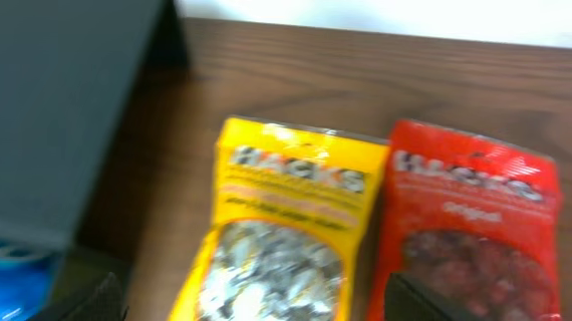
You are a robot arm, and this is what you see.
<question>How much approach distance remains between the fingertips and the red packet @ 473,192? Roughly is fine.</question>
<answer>4 in</answer>
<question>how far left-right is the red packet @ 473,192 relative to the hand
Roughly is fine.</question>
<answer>right: 6 in</answer>
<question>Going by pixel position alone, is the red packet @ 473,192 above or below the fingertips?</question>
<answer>above</answer>
